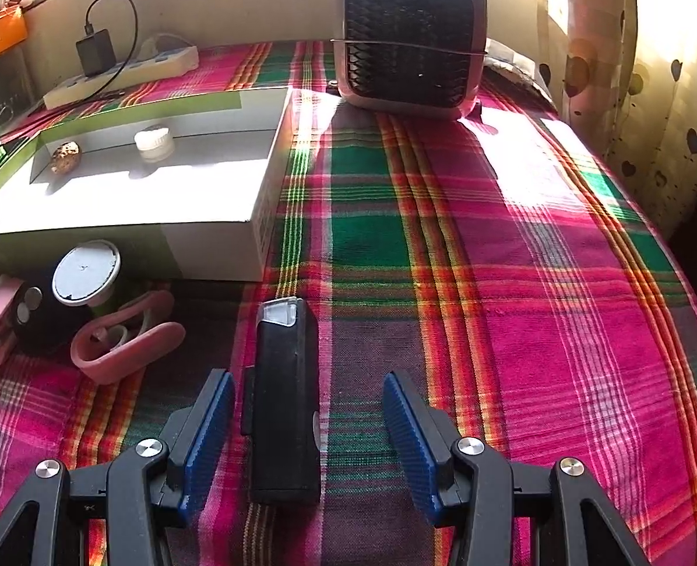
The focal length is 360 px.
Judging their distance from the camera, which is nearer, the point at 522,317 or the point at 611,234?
the point at 522,317

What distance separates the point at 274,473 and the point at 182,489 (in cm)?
3.3

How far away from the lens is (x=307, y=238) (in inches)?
6.89

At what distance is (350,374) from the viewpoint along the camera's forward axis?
5.15 inches

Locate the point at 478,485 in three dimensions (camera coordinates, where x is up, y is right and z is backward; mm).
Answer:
(-43, 29, -65)

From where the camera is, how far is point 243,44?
1.490 ft

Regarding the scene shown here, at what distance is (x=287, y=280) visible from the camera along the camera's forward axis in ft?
0.516

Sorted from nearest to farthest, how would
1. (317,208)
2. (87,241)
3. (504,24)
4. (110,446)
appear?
(110,446)
(87,241)
(317,208)
(504,24)

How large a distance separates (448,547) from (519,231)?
0.163 m

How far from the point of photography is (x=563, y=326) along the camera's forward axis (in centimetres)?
14.7

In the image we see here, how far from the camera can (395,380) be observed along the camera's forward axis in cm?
11.1

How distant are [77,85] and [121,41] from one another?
13.5cm

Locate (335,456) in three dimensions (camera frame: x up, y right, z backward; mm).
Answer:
(-58, -3, -111)

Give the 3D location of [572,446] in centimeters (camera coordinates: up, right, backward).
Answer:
(-6.3, 9.1, -11.1)

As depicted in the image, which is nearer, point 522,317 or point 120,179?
point 522,317

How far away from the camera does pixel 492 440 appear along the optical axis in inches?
4.52

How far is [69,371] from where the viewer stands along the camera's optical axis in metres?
0.119

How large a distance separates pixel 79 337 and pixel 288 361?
0.087m

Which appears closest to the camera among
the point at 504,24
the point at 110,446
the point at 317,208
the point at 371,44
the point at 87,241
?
the point at 110,446

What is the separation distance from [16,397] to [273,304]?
0.445 ft

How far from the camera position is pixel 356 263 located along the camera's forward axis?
16.6cm

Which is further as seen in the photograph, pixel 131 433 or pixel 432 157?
pixel 432 157
